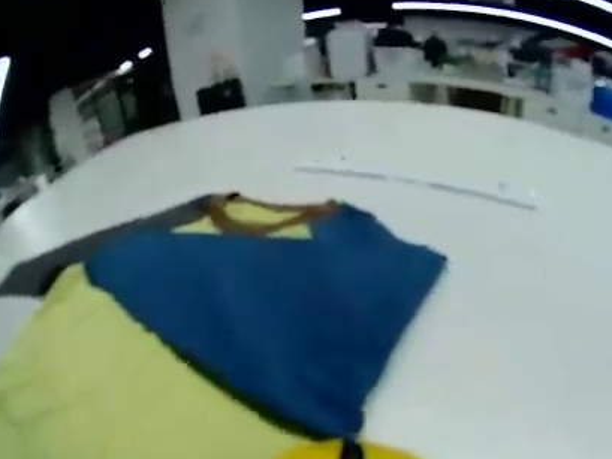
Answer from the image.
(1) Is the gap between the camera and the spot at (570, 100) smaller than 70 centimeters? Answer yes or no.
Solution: no
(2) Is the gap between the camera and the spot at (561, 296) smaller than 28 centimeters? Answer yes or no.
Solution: yes
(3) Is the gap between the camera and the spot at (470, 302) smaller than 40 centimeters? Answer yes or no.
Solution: yes
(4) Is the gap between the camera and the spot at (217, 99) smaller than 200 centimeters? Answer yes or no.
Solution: no
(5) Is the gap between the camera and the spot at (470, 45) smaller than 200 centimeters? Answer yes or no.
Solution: no
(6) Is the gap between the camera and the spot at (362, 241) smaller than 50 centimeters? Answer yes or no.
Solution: yes
